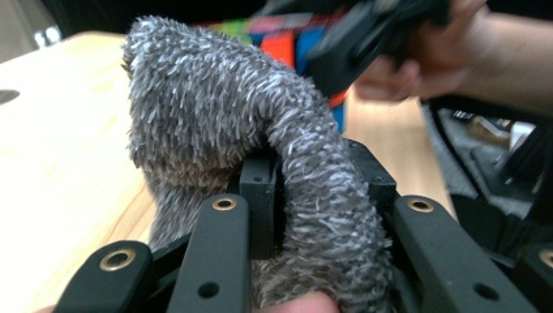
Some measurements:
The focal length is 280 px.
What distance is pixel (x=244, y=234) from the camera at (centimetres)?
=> 6.3 centimetres
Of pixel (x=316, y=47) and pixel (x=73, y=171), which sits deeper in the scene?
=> pixel (x=73, y=171)
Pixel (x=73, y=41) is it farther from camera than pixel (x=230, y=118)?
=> yep
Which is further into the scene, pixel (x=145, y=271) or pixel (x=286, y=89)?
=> pixel (x=286, y=89)
